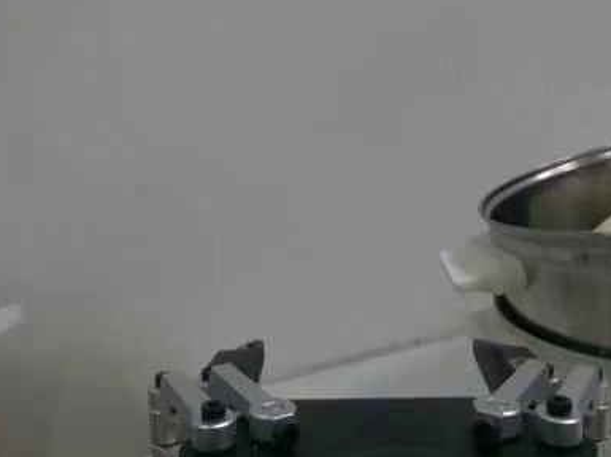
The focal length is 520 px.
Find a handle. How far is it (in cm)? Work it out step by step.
Position in the image: (484, 270)
Edge pixels: (453, 283), (513, 256)
Size in pixels = sqrt((513 - 453)**2 + (283 - 256)**2) = 66 px
True size ~ 4.2 cm
Distance = focal length * true size / size in pixels = 520 * 4.2 / 66 = 33.1 cm
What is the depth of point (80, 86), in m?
0.65
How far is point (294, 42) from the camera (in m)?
0.63
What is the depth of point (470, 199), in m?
0.67
